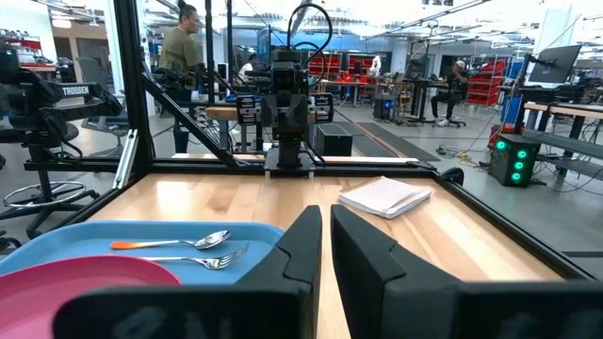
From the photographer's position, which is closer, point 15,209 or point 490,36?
point 15,209

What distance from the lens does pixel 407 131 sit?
16.310ft

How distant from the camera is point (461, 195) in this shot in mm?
659

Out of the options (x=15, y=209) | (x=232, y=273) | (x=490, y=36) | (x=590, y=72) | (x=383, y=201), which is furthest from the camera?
(x=490, y=36)

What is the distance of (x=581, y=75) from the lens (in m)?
3.198

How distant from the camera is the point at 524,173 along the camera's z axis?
3319mm

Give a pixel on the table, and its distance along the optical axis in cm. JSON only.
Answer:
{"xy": [254, 200], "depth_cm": 62.5}

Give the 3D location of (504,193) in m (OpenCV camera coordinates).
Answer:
(2.104, 0.255, 3.124)

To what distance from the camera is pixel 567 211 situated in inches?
107.78

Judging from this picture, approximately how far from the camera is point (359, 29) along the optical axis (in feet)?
16.409

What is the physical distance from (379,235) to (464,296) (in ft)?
0.139

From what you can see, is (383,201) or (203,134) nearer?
(383,201)

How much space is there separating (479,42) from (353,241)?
6.074 metres

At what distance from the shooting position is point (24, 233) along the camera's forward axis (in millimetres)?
1928

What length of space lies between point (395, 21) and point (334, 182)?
5.130 meters

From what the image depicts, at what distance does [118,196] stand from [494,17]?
5920mm

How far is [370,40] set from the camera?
515.8cm

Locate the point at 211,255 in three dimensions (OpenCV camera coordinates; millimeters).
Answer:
(-125, 123, 432)
